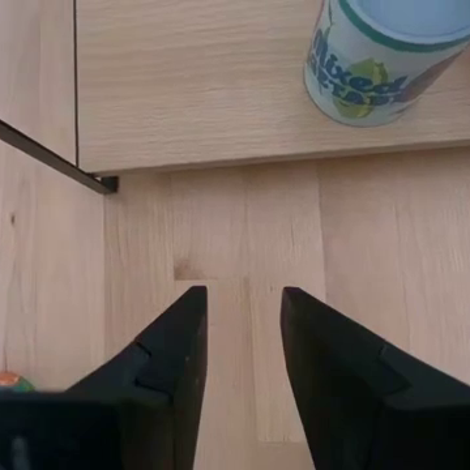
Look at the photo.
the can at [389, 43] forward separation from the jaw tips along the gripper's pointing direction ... 7 cm
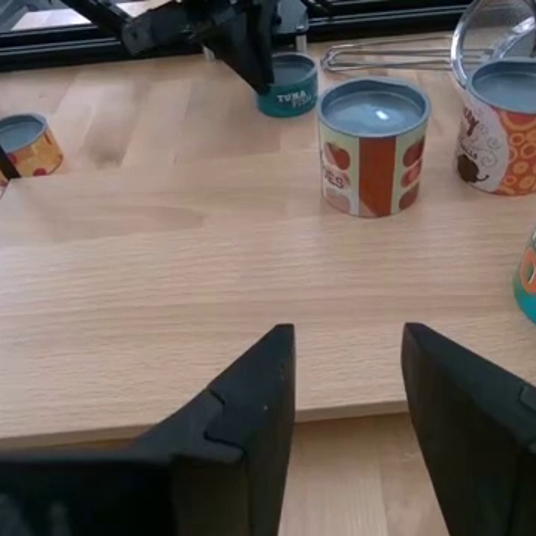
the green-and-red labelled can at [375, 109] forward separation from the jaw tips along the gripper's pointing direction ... 21 cm
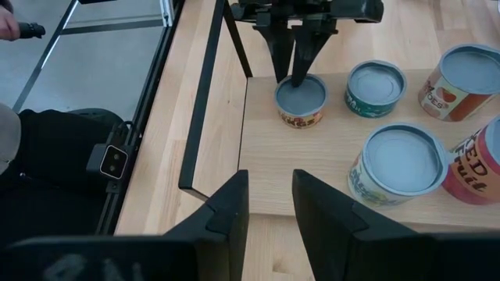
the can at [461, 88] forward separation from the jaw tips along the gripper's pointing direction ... 16 cm
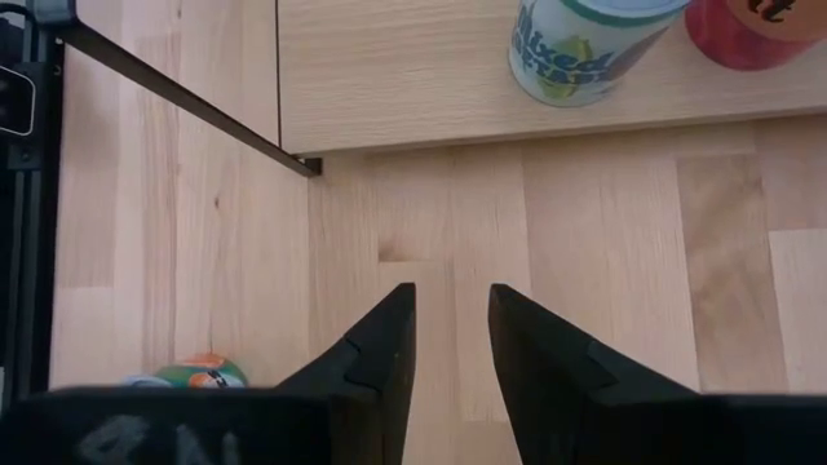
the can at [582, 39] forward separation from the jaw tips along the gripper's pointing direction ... 8 cm
